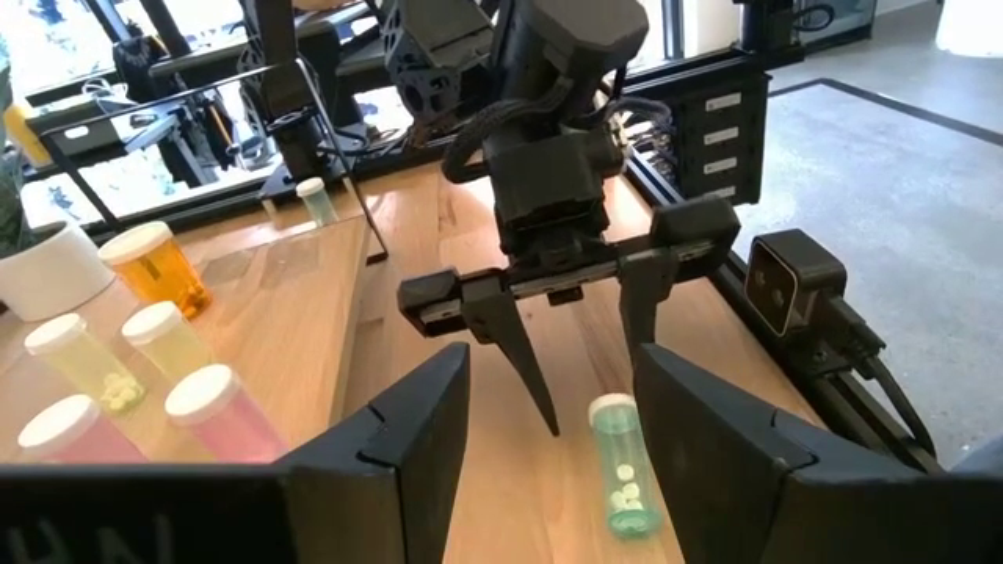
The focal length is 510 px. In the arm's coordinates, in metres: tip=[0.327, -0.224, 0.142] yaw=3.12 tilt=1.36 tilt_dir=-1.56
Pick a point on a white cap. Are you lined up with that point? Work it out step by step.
White cap: at (68, 417)
Going straight down, the gripper lands: below the picture
Error right in the picture ≈ -0.209 m
Error up in the picture ≈ 0.068 m
Picture right, in the arm's axes = (cos(yaw), sin(yaw)) = (cos(3.12), sin(3.12)) = (-1.000, 0.022)
Picture up, in the arm's axes = (-sin(yaw), cos(yaw)) = (-0.022, -1.000)
Move = error right × picture right + error up × picture up = -0.209 × (-1.000, 0.022) + 0.068 × (-0.022, -1.000) = (0.208, -0.073) m
New position = tip + move = (0.327, -0.224) + (0.208, -0.073) = (0.535, -0.297) m
Distance to move = √(0.208² + (-0.073)²) = 0.220 m
Lined up (within 0.02 m)? 0.220 ≥ 0.02, so no
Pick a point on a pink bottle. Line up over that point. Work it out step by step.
Pink bottle: at (210, 406)
Going straight down, the gripper lands: below the picture
Error right in the picture ≈ -0.140 m
Error up in the picture ≈ 0.063 m
Picture right, in the arm's axes = (cos(yaw), sin(yaw)) = (cos(3.12), sin(3.12)) = (-1.000, 0.022)
Picture up, in the arm's axes = (-sin(yaw), cos(yaw)) = (-0.022, -1.000)
Move = error right × picture right + error up × picture up = -0.140 × (-1.000, 0.022) + 0.063 × (-0.022, -1.000) = (0.139, -0.066) m
New position = tip + move = (0.327, -0.224) + (0.139, -0.066) = (0.466, -0.290) m
Distance to move = √(0.139² + (-0.066)²) = 0.154 m
Lined up before moving (within 0.02 m)? 0.154 ≥ 0.02, so no
